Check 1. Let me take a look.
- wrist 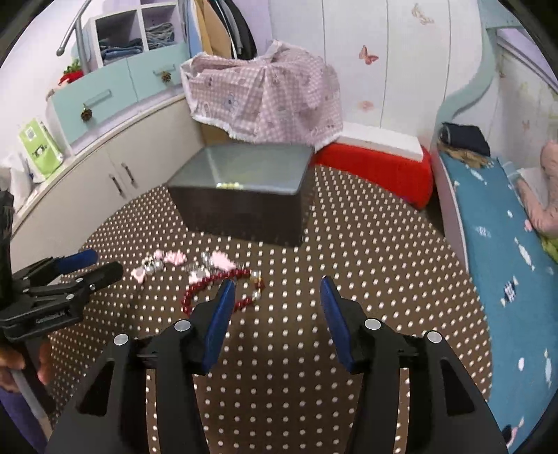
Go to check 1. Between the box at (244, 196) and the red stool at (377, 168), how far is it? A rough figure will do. About 1152 millimetres.
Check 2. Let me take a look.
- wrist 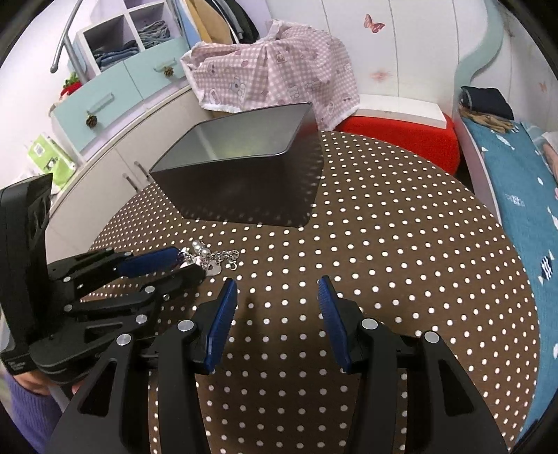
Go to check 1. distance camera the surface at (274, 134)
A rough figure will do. About 756 millimetres.
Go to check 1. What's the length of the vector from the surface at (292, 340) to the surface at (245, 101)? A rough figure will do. About 811 millimetres.
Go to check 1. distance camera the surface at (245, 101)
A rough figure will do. About 705 millimetres.
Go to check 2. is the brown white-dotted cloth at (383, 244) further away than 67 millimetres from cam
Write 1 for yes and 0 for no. 1
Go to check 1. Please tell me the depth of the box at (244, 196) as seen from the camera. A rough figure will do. About 184 millimetres.
